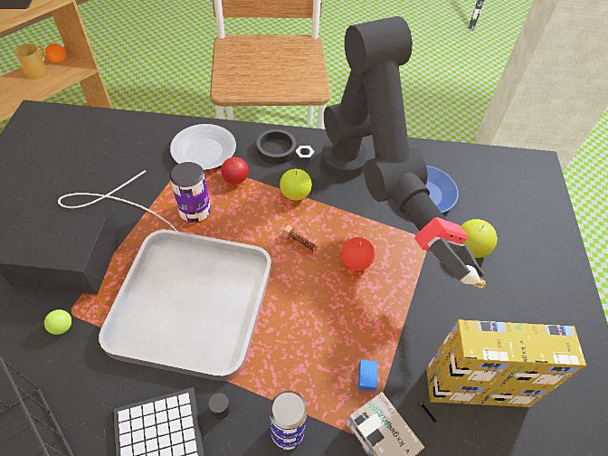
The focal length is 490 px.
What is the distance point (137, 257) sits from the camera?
0.954m

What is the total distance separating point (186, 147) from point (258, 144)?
17.0 cm

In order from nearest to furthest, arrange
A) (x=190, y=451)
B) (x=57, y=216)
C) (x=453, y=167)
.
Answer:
1. (x=190, y=451)
2. (x=57, y=216)
3. (x=453, y=167)

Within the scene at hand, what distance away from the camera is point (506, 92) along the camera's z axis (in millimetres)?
2016

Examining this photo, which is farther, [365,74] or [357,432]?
[365,74]

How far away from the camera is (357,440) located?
2.594 ft

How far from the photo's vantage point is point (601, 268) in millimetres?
1945

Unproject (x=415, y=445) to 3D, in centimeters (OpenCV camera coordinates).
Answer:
(17.0, 33.2, 74.4)

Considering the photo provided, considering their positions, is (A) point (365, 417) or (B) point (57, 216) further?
(B) point (57, 216)

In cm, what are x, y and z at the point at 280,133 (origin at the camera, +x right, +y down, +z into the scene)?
(-5.5, -22.8, 118.2)

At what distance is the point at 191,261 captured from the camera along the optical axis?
979mm

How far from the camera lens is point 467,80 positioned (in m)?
2.637

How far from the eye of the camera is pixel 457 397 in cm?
80.9

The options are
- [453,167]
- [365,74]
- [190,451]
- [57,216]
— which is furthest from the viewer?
[453,167]

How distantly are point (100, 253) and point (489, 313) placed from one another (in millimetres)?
749

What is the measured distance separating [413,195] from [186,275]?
459 mm

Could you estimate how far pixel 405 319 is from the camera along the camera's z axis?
3.031 feet

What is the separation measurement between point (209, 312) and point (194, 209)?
8.59 inches

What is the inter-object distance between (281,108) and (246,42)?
50.6 cm

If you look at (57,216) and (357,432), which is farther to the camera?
(57,216)

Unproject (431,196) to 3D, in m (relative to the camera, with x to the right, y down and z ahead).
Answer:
(0.287, -0.071, 1.102)

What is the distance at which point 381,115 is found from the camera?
0.864m

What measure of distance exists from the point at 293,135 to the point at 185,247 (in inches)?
15.87
